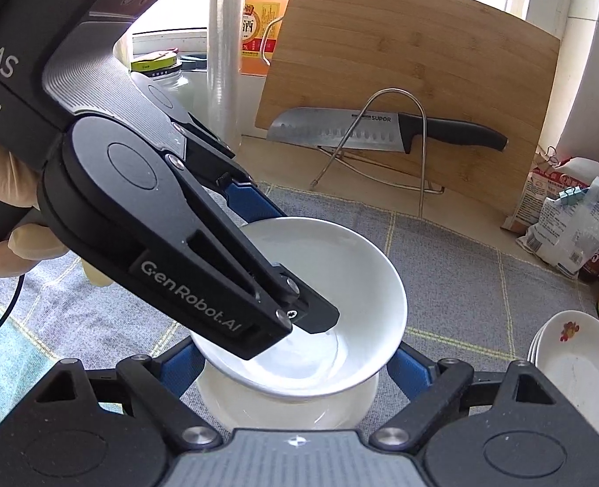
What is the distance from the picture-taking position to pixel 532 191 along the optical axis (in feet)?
1.20

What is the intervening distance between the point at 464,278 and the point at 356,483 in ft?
1.09

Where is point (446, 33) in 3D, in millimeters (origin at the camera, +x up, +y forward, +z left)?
(256, 305, -176)

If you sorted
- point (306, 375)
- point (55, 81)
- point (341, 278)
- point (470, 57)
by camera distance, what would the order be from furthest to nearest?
point (470, 57) → point (341, 278) → point (306, 375) → point (55, 81)

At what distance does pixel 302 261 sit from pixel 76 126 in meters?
0.14

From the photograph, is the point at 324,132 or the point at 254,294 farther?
the point at 324,132

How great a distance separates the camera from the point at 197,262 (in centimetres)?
7.7

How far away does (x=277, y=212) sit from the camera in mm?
181

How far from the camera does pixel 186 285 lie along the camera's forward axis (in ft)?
0.26

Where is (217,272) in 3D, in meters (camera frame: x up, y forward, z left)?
(-0.007, 0.083, 0.021)

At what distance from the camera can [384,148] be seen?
0.37m

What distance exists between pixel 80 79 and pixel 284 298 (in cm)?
10.4

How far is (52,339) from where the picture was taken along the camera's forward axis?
0.22 meters

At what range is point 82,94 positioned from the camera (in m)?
0.07

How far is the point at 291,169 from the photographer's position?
45.2cm

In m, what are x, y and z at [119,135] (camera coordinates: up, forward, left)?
(0.032, 0.081, 0.052)

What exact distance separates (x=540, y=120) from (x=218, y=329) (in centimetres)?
41.3

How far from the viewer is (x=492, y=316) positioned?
287 millimetres

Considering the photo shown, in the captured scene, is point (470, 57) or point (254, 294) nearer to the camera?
point (254, 294)

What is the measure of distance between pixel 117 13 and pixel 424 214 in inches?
15.53

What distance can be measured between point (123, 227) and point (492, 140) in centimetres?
36.9

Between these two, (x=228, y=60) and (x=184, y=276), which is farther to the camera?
(x=228, y=60)

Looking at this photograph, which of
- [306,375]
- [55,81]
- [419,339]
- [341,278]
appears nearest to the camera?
[55,81]
